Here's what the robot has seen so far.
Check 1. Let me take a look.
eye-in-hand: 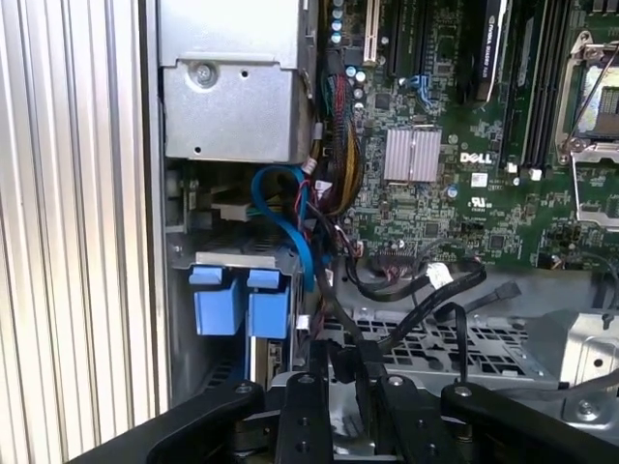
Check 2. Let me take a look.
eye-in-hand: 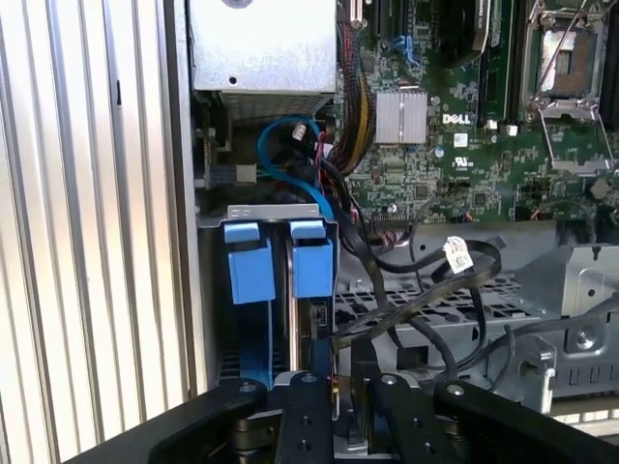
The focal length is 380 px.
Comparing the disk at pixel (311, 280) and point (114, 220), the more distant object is point (114, 220).
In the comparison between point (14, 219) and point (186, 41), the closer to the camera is point (186, 41).
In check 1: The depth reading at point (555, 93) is 297 mm.
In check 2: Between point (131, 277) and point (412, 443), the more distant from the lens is point (131, 277).
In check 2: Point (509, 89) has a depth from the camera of 311 mm.
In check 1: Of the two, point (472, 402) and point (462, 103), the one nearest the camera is point (472, 402).
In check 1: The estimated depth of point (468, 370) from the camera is 280 mm.
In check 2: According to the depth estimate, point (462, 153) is 337 mm from the camera.
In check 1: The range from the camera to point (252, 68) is 179 mm.
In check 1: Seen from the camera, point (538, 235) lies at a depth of 329 mm.
